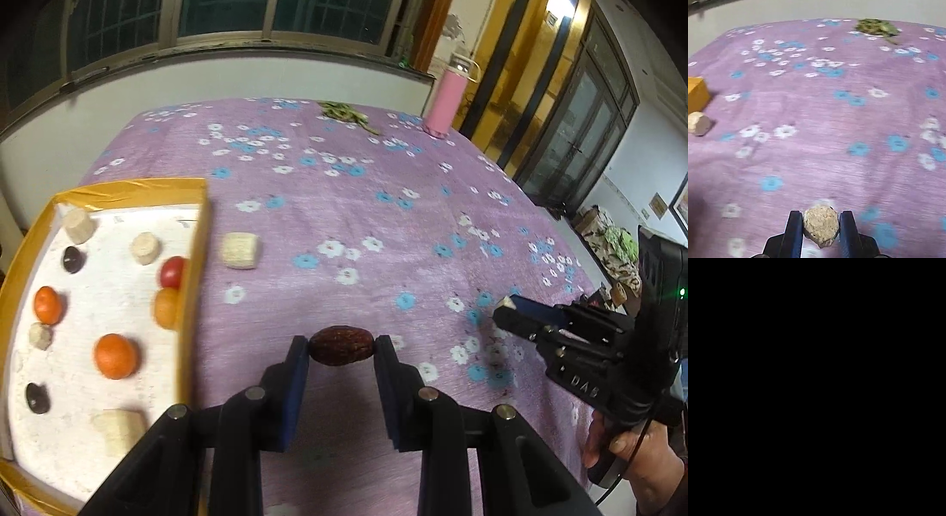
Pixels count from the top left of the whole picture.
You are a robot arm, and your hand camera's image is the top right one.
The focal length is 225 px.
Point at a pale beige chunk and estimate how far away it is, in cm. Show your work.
Pixel: (822, 225)
Edge pixels: (819, 204), (822, 248)
Size in pixels = sqrt((822 - 819)^2 + (248 - 204)^2) = 44 px
Physical size: about 2.4 cm
Depth = focal length * physical size / size in pixels = 225 * 2.4 / 44 = 12.3 cm
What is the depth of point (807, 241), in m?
0.171
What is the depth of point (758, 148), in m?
0.245
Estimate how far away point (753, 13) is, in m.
1.139
